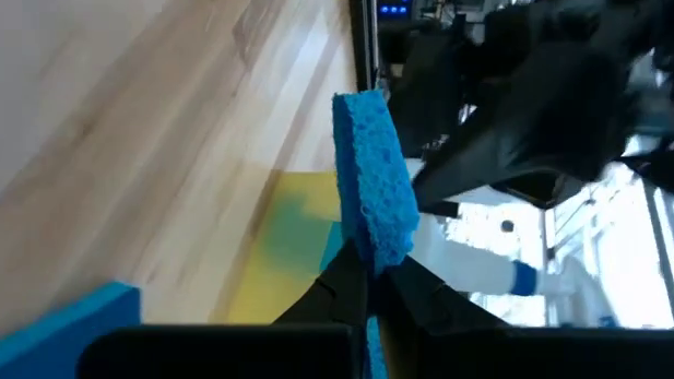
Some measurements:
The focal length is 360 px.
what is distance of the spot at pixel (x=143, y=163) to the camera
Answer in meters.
The spot at pixel (x=143, y=163) sits about 0.186 meters away.
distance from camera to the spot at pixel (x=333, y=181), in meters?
Roughly 0.346 meters from the viewpoint.
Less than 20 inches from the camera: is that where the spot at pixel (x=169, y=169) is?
yep
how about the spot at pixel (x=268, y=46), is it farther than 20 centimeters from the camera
yep
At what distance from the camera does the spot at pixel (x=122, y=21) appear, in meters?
0.162 meters.
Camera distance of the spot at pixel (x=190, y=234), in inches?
About 9.2 inches.
